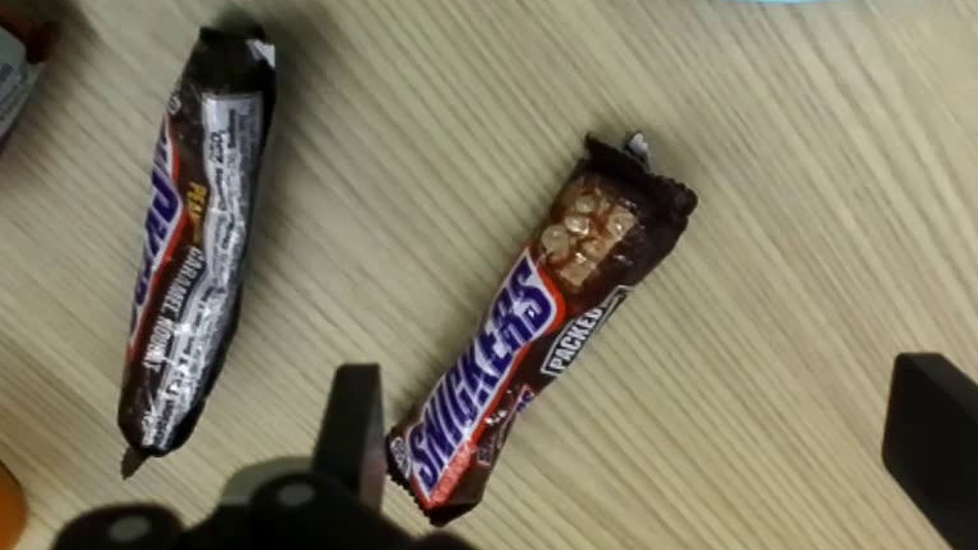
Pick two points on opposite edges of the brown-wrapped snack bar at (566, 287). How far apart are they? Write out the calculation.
True size: about 12.0 cm
Edge pixels: (419, 505), (648, 167)
Apparent size = sqrt((648 - 419)^2 + (505 - 167)^2) = 408 px
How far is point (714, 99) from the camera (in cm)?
25.8
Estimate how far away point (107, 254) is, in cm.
28.7
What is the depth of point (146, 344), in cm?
27.0
